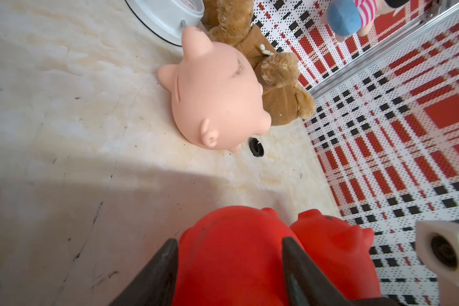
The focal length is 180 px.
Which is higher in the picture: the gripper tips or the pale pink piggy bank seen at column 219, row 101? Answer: The pale pink piggy bank seen at column 219, row 101 is higher in the picture.
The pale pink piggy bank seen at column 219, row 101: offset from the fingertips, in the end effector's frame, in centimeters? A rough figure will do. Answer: In the end effector's own frame, reaching the pale pink piggy bank seen at column 219, row 101 takes a move of 1 centimeter left, 5 centimeters up and 10 centimeters forward.
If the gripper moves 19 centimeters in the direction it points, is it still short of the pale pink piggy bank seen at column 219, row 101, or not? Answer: No
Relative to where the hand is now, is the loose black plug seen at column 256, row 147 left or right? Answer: For the loose black plug seen at column 256, row 147, it's right.
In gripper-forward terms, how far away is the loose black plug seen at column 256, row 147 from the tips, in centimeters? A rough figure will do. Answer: 23 centimeters in the pointing direction.
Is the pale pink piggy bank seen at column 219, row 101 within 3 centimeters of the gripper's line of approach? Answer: No
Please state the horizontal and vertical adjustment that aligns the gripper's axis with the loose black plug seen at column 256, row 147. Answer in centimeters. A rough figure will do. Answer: The in-plane displacement from the gripper axis to the loose black plug seen at column 256, row 147 amounts to 5 centimeters right and 6 centimeters down.
